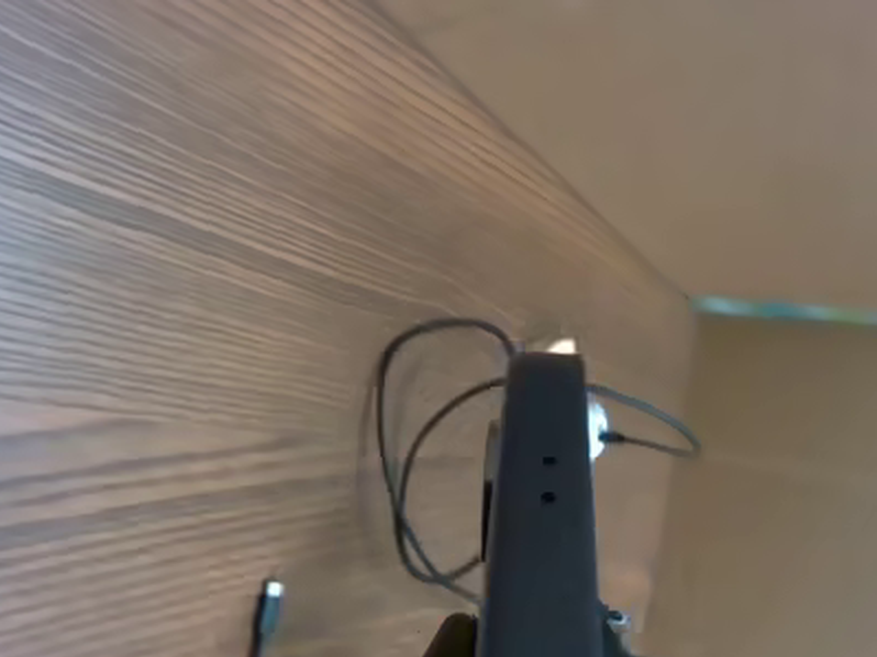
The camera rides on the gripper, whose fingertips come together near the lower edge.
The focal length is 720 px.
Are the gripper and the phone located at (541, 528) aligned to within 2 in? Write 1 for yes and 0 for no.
1

